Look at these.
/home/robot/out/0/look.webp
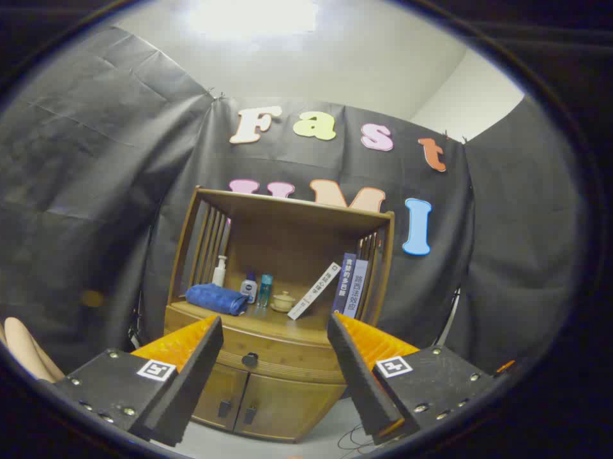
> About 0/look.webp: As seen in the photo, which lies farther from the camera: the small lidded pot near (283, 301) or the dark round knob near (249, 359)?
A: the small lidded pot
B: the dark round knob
A
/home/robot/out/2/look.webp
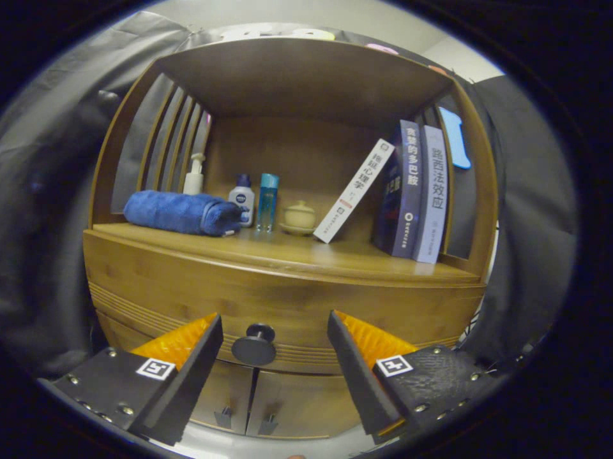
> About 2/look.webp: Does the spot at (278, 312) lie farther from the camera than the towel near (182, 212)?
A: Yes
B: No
B
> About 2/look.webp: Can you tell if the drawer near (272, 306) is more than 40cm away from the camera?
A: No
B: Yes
A
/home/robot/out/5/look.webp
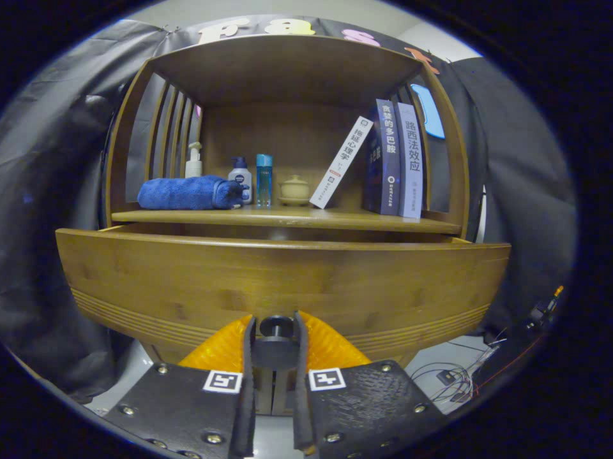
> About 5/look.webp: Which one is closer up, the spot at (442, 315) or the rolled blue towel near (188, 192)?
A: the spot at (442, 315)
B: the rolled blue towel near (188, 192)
A
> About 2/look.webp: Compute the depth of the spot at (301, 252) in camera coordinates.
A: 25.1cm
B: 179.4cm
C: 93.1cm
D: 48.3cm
A
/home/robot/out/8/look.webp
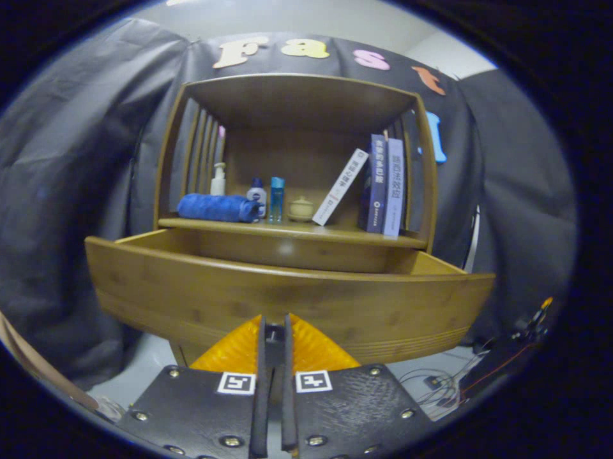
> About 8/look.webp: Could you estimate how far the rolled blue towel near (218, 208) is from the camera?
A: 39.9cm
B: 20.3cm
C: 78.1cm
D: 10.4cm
A
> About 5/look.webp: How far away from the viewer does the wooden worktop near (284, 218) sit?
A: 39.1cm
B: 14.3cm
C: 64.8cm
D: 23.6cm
D
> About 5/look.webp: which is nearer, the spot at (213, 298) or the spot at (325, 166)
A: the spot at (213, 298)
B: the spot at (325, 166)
A
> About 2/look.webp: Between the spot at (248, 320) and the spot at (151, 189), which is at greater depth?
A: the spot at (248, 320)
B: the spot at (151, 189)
B
